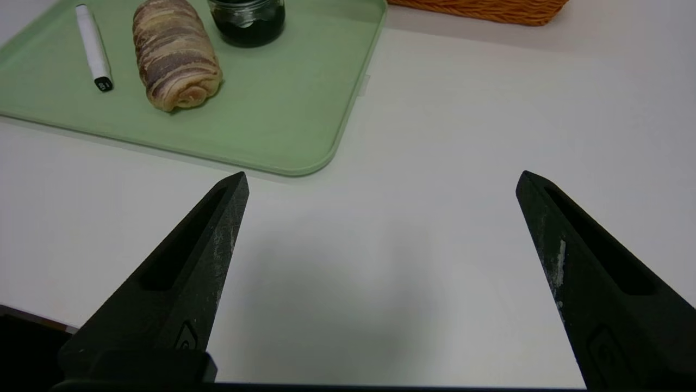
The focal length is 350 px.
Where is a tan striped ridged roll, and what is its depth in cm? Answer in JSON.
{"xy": [177, 59], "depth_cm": 29.8}
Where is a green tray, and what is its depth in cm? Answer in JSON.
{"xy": [267, 127], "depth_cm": 31.1}
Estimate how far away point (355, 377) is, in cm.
20.9
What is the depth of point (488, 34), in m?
0.378
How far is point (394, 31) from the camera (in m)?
0.384
